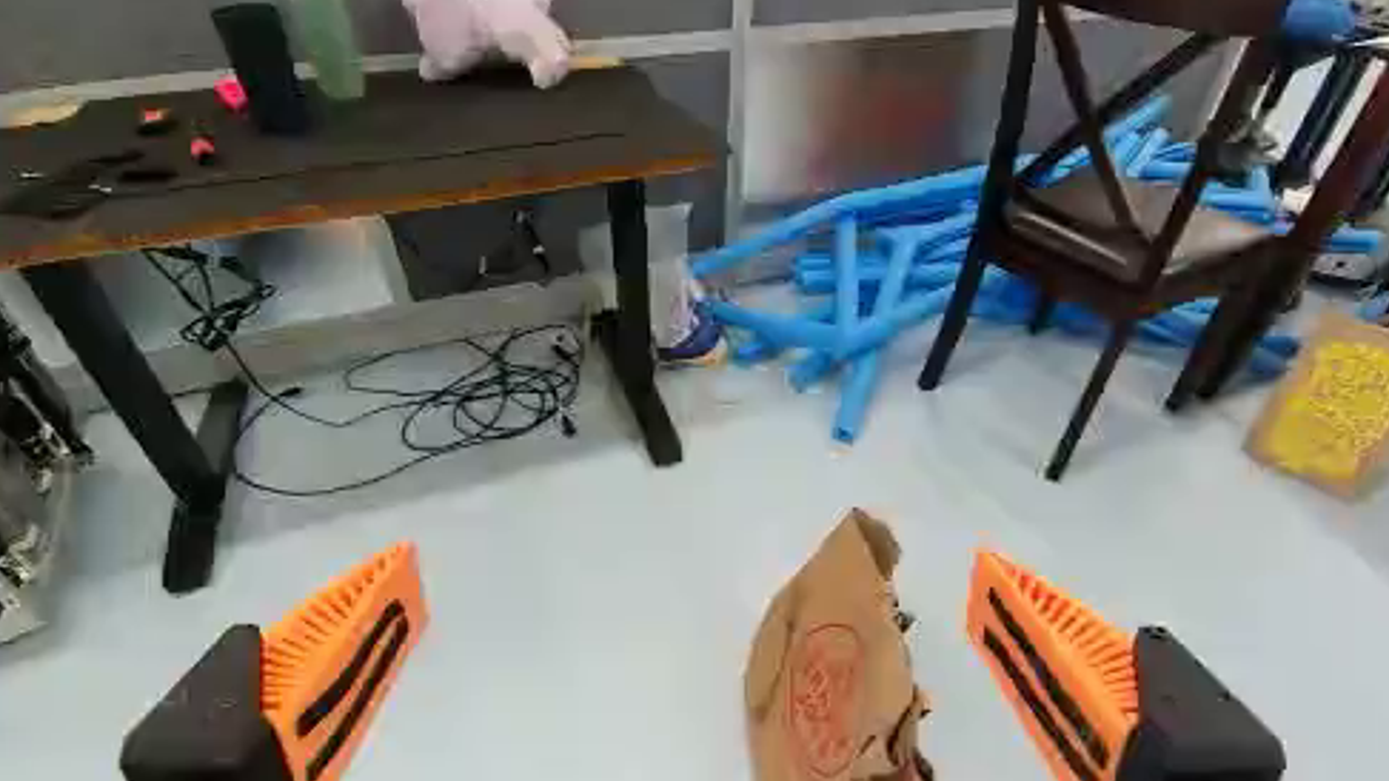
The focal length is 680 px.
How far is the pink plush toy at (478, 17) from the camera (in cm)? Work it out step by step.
Physical size ≈ 26.3 cm
Endpoints: (410, 14), (558, 22)
Apparent size = sqrt((558 - 410)^2 + (22 - 14)^2) = 148 px
Distance from the camera = focal length * physical size / apparent size = 680 * 26.3 / 148 = 120.8 cm
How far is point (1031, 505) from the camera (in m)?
1.369
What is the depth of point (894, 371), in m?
1.689
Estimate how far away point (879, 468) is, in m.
1.440
